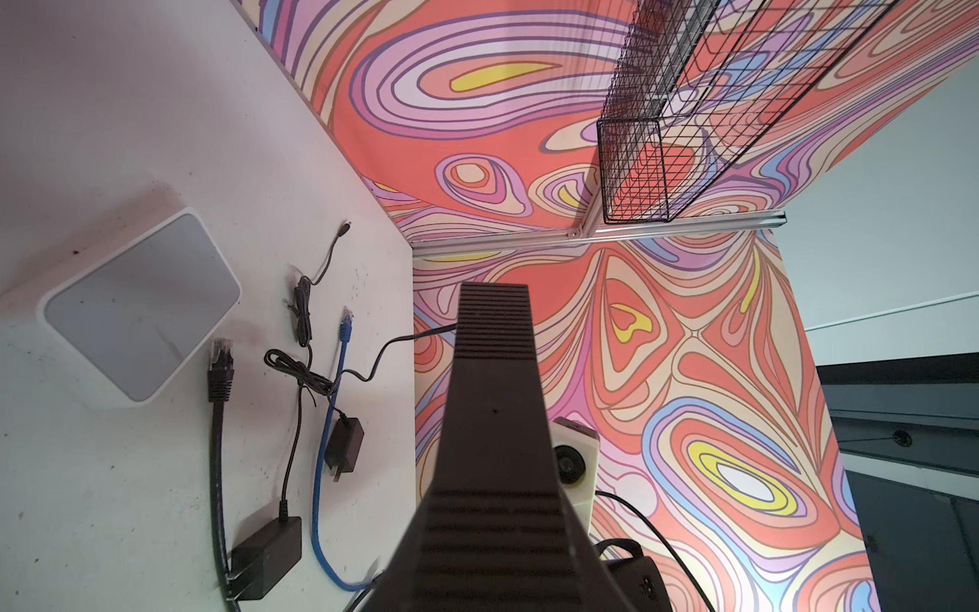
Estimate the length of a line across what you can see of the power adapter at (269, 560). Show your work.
Physical size ≈ 4.2 cm
Edge pixels: (247, 538), (284, 575)
Size in the image = √((284 - 247)² + (575 - 538)²) = 52 px
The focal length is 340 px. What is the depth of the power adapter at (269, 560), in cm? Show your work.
Depth = focal length × physical size / size in the image = 340 × 4.2 / 52 = 27.5 cm
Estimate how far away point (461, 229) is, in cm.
86.2
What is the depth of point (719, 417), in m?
0.781
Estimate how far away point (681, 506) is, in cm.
74.6
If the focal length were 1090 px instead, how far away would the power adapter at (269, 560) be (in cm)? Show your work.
Depth = focal length × physical size / size in the image = 1090 × 4.2 / 52 = 88.0 cm
